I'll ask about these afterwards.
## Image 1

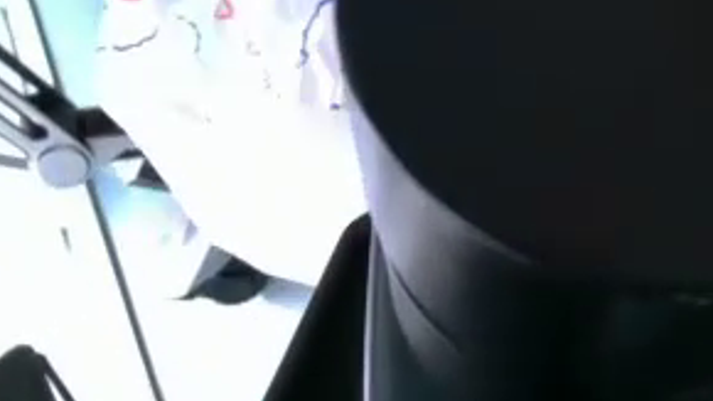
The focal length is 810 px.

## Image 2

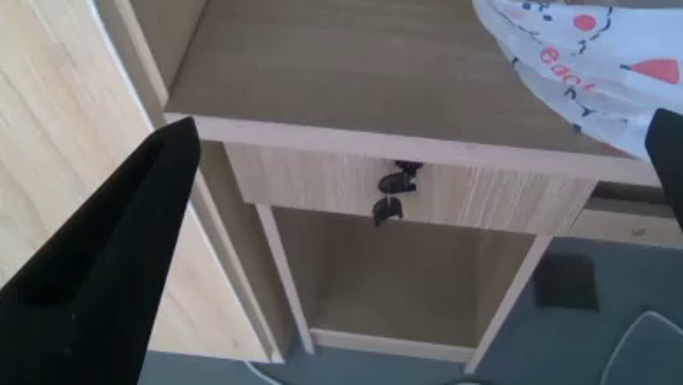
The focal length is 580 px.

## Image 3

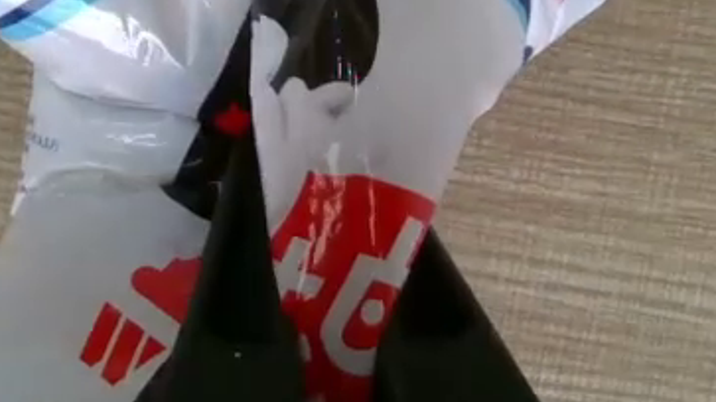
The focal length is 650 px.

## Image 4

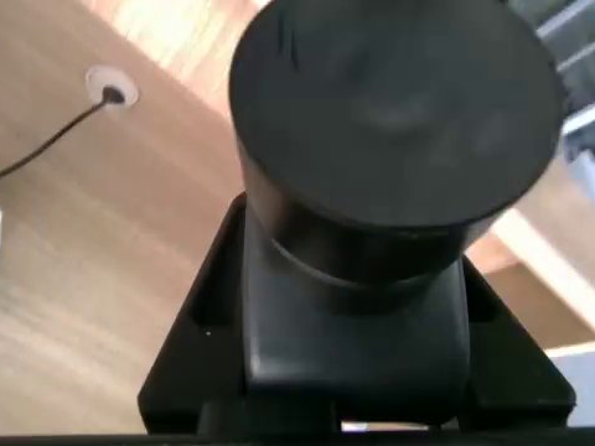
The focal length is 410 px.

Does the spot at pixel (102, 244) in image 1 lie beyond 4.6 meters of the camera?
no
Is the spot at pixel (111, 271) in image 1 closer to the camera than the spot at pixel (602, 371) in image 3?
no
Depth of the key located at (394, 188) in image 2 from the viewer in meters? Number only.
0.4
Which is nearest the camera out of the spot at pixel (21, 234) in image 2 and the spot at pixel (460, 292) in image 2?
spot at pixel (21, 234) in image 2
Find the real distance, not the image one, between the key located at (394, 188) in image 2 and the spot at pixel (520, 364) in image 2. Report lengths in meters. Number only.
0.7
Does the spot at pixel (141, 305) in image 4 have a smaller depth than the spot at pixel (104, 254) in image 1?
yes
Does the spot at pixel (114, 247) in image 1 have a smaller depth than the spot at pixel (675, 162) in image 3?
no
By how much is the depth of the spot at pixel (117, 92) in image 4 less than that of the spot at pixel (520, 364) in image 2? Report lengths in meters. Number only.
0.5
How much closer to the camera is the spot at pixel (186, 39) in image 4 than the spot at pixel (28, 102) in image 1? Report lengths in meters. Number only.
1.0
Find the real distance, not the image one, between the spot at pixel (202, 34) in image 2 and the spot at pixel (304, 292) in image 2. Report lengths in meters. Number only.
0.5
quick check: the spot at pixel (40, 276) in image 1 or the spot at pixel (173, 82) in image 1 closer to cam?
spot at pixel (173, 82) in image 1
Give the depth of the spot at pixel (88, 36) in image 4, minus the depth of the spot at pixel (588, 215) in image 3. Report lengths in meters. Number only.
0.3
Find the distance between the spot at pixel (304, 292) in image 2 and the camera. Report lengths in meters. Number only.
0.8
